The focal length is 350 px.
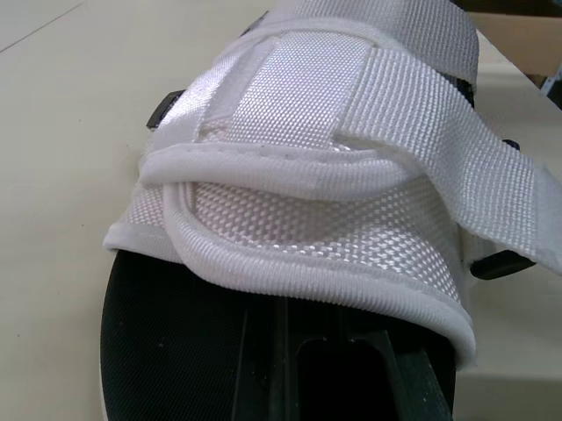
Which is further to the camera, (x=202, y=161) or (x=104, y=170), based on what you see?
(x=104, y=170)

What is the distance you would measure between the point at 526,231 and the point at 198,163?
0.231 feet

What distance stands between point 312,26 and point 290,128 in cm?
3.6

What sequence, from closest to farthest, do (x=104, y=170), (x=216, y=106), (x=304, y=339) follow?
(x=304, y=339) → (x=216, y=106) → (x=104, y=170)

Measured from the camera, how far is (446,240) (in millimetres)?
70

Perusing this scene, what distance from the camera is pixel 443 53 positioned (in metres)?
0.091

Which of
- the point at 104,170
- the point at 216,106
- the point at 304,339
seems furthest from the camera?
the point at 104,170

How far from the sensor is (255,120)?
69 millimetres

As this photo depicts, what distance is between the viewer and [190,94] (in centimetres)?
8.8

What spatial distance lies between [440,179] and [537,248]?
28 millimetres

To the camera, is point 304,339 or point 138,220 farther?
point 138,220

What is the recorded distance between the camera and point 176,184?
0.071 m

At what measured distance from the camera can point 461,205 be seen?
0.231 ft

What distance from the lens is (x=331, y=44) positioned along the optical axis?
0.257ft

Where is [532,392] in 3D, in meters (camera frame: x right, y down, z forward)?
(0.069, 0.050, 0.094)

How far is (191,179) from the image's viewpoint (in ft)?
0.223

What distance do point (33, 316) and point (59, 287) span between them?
0.41 inches

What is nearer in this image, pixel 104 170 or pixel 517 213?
pixel 517 213

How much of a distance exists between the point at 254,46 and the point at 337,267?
6.1cm

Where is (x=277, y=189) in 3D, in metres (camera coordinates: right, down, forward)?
(-0.001, -0.004, 0.062)

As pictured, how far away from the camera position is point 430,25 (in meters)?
0.093

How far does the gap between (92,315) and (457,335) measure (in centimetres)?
9.6

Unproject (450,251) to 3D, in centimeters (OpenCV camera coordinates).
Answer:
(3.4, 0.9, 7.1)
